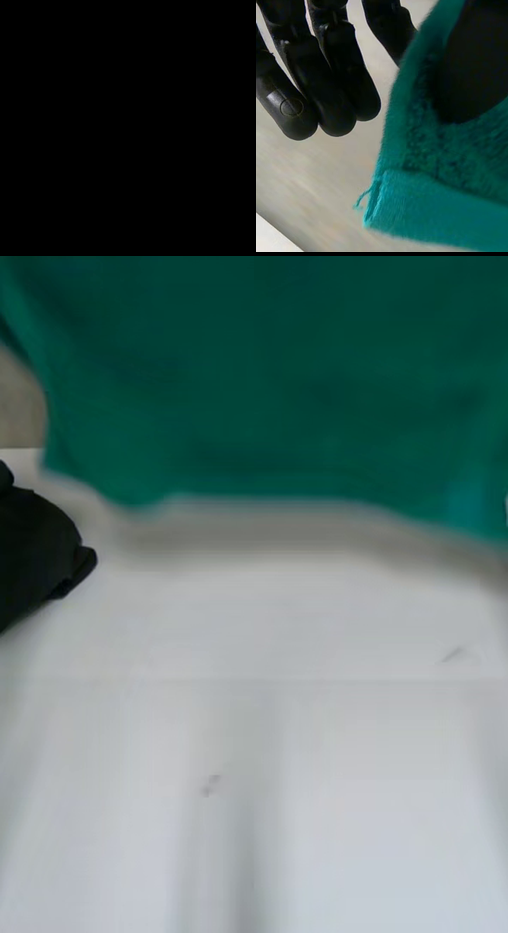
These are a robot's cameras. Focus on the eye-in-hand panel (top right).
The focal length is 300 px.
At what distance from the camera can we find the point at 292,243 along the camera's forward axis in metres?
0.606

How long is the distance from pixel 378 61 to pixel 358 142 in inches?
6.20

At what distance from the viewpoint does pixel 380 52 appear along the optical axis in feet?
1.879

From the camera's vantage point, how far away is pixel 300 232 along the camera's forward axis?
1.917 feet

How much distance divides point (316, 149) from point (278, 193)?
126 millimetres

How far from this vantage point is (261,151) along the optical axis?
0.619m

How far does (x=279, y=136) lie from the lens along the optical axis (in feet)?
2.008

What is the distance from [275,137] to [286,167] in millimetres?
67

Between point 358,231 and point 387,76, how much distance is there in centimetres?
29.7

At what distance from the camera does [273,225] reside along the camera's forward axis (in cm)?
60.3

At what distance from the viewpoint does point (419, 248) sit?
0.530 metres

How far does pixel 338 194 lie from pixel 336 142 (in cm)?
10.0

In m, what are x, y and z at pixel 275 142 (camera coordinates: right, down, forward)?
(-0.220, 0.033, 0.611)

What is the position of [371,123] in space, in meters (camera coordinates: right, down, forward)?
(-0.020, -0.004, 0.566)

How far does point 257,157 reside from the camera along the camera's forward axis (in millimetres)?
621

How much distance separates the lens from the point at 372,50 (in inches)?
22.74

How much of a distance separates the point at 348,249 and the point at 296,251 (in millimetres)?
130

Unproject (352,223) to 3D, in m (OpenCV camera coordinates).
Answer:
(-0.057, 0.186, 0.559)
